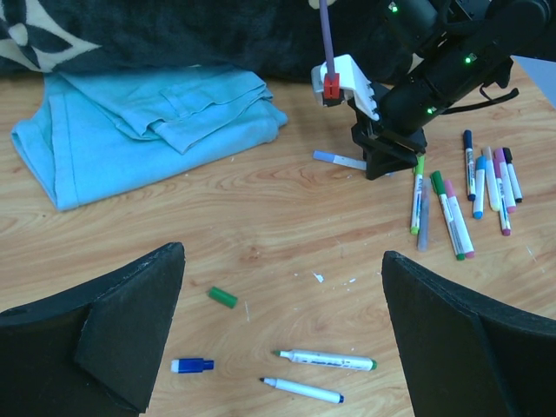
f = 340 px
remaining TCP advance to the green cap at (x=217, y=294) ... 3 inches.
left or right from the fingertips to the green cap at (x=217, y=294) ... Left.
